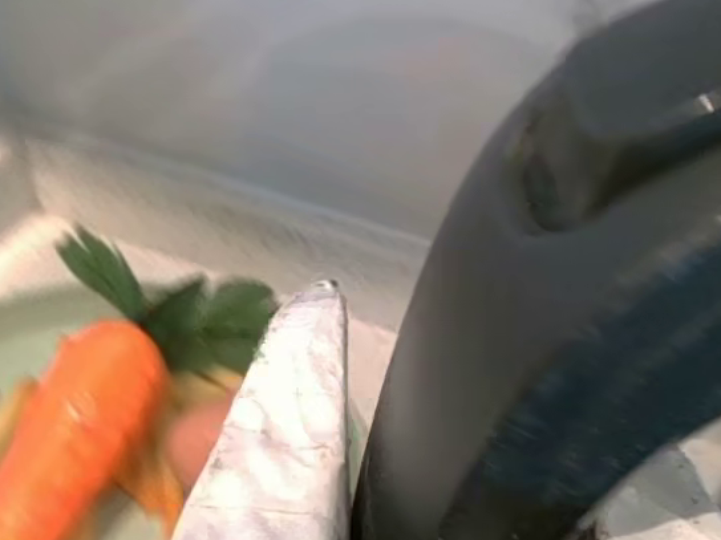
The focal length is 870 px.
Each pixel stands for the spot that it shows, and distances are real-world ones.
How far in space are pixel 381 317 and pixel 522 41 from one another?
136 mm

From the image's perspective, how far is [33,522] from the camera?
270 mm

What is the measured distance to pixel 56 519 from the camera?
0.902ft

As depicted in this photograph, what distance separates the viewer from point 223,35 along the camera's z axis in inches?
14.20

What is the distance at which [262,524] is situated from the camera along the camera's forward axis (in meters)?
0.087

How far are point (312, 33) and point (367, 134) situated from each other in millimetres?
44

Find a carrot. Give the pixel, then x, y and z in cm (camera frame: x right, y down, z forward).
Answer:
(35, 506), at (-10.5, 7.7, 27.2)

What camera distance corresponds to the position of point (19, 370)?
361 mm

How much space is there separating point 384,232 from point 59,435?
0.528ft

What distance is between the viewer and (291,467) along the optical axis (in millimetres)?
95

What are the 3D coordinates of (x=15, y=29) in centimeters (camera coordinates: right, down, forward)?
(-16.1, -11.2, 41.4)

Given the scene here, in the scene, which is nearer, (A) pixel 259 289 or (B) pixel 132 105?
(A) pixel 259 289

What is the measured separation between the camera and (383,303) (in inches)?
14.93

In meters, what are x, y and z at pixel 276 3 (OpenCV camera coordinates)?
(-0.032, -0.101, 0.341)

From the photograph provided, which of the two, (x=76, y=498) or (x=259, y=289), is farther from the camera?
(x=259, y=289)

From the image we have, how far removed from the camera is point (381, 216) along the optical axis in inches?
14.79

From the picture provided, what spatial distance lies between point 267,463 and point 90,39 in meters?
0.343

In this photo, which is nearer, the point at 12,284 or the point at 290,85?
the point at 290,85
